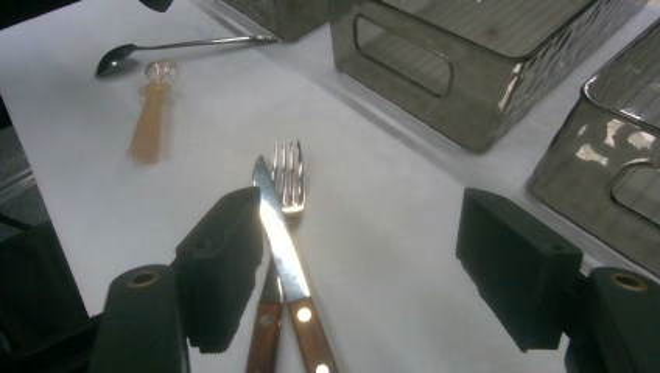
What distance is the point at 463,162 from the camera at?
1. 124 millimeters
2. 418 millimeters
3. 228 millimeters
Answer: 3. 228 millimeters
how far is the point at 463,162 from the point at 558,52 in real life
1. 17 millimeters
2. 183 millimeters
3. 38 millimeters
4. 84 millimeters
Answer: 4. 84 millimeters
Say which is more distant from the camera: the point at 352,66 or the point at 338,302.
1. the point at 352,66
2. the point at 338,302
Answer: 1. the point at 352,66
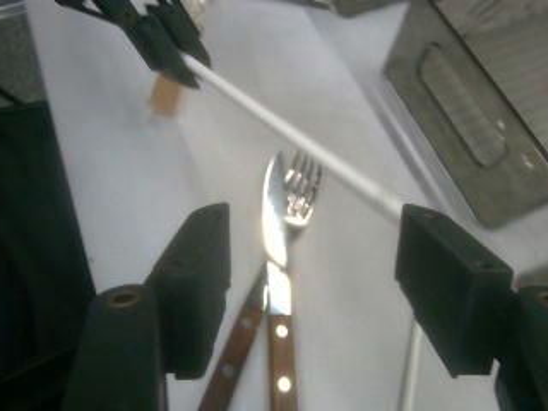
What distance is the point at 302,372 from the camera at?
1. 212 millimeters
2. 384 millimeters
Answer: 1. 212 millimeters
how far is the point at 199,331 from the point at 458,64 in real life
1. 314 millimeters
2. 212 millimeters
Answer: 2. 212 millimeters
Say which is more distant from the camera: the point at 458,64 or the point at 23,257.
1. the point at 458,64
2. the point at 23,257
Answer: 2. the point at 23,257
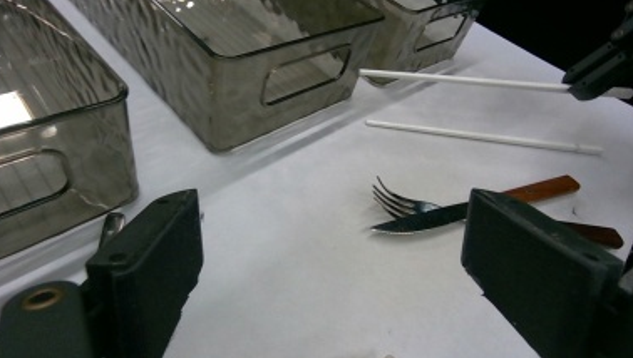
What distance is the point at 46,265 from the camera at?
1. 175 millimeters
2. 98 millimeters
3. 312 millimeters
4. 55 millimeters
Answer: 1. 175 millimeters
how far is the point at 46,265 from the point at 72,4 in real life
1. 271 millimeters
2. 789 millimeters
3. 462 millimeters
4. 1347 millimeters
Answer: 1. 271 millimeters
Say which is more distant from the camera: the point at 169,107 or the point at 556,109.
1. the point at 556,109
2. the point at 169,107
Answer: 1. the point at 556,109
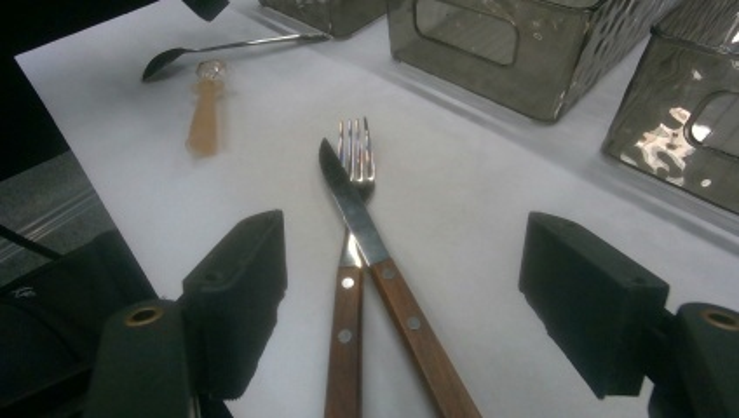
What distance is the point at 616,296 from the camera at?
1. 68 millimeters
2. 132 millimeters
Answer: 1. 68 millimeters
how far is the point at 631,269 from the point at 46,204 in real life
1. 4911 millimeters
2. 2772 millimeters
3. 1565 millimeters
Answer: 3. 1565 millimeters
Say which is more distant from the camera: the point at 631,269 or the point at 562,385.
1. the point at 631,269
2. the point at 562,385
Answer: 2. the point at 562,385
